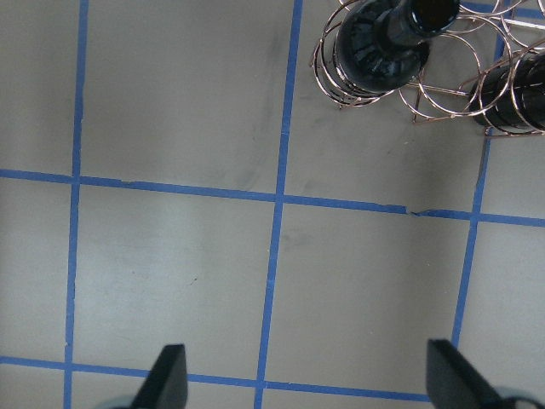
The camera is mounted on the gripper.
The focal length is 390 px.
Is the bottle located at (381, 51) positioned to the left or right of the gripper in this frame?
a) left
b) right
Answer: b
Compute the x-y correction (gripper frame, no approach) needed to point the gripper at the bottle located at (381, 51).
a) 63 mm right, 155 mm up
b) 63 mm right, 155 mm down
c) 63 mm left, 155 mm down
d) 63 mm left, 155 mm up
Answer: a
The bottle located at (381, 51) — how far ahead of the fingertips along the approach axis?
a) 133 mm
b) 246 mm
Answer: a
